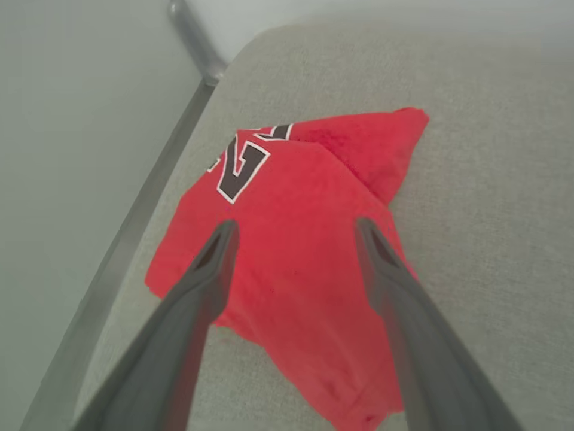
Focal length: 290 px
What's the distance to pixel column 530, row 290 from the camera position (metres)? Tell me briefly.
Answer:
Somewhere near 0.190 meters.
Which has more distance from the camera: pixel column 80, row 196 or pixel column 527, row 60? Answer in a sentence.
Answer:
The more distant is pixel column 80, row 196.
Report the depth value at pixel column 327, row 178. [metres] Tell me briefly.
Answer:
Looks like 0.199 meters.
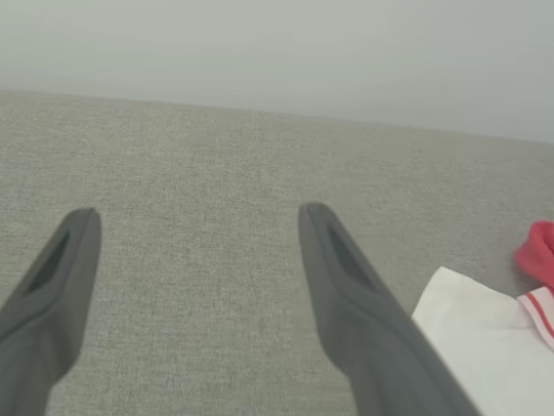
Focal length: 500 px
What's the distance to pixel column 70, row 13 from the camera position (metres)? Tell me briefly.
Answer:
Somewhere near 0.542 meters.
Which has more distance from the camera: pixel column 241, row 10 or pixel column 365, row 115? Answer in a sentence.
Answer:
The more distant is pixel column 365, row 115.
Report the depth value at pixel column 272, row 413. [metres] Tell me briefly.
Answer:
Looks like 0.214 meters.
